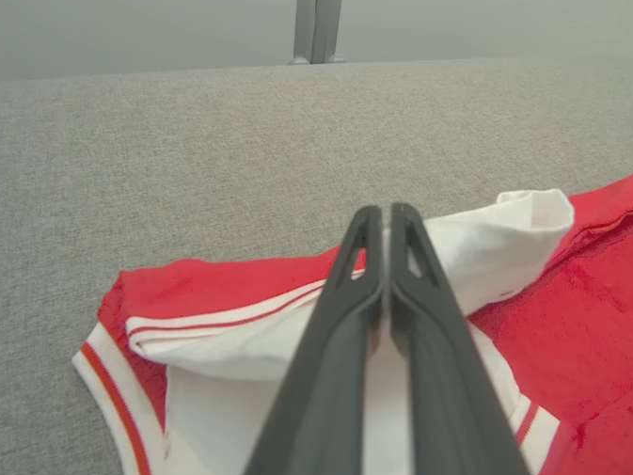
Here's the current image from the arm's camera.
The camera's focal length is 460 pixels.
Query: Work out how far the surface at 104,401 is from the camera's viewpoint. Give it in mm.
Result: 179
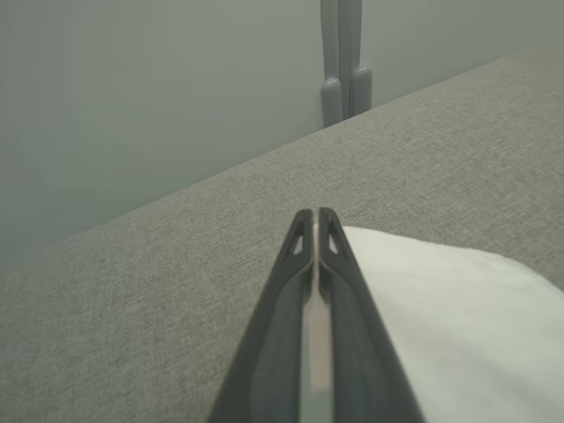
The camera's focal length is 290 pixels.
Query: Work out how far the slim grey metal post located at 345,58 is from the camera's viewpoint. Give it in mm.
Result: 462
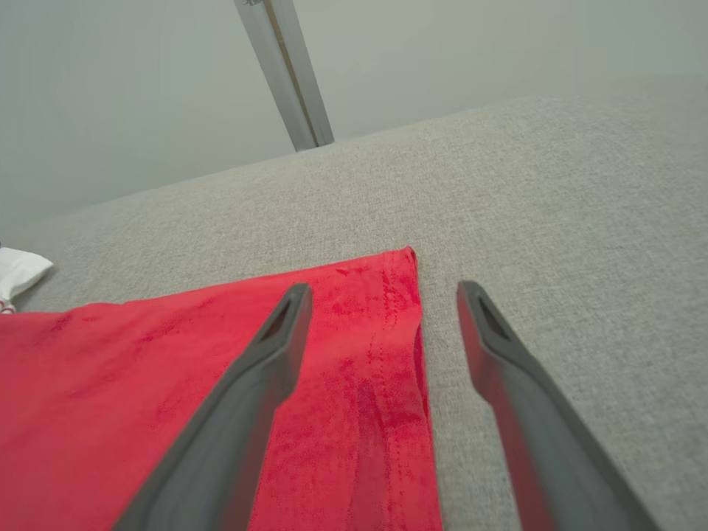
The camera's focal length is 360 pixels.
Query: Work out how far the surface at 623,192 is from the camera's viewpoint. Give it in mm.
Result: 202
